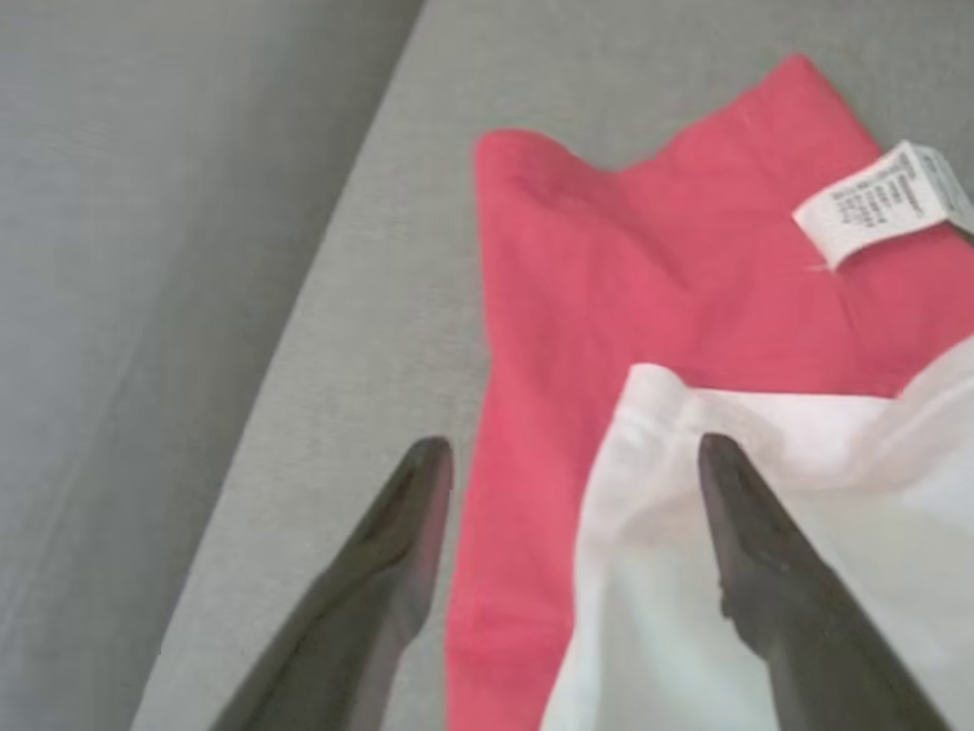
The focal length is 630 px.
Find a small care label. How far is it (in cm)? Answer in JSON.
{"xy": [888, 204], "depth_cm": 19.0}
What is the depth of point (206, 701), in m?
0.23
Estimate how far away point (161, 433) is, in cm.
32.8
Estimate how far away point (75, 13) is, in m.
0.44
